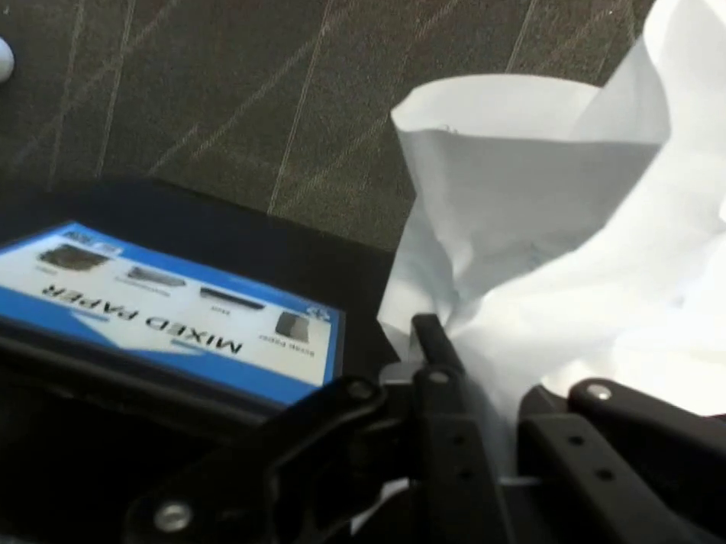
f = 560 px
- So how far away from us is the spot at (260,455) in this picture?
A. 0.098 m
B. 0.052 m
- A
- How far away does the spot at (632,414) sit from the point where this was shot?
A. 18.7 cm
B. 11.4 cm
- B
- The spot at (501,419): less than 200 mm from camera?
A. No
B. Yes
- B
